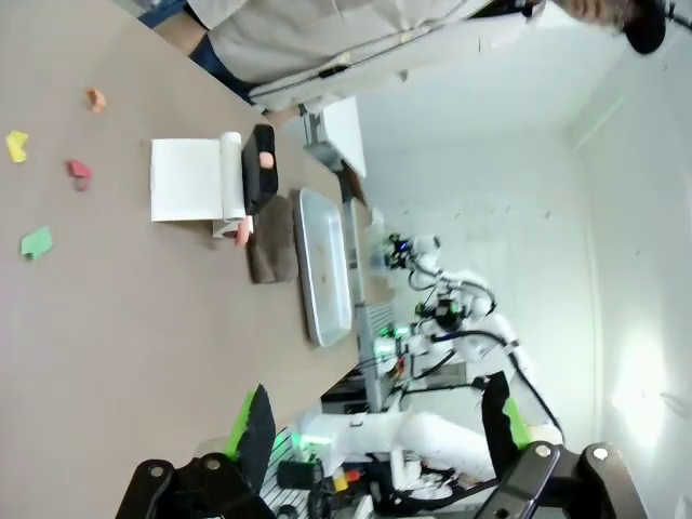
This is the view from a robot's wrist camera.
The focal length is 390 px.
Let me know how far beyond pixel <74, 252> pixel <582, 44> sits along the viewing direction. (Unit: cm) Answer in JSON.
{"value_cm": 188}
What depth would a depth sensor at the camera report for pixel <360, 502>, in cm? Answer in JSON.
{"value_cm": 118}
depth from camera for pixel <466, 98>
(Unit: cm) Answer in JSON.
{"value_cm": 319}
Quick one: pixel <239, 355> or pixel <515, 305>, which is farther out from the camera? Answer in JSON.
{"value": "pixel <515, 305>"}
So is pixel <505, 258> further from the camera than 800 cm, would you say? Answer in JSON.
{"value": false}
How long would a straight line from pixel <466, 98> to pixel <515, 305> be, in cm? Answer in JSON.
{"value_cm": 202}
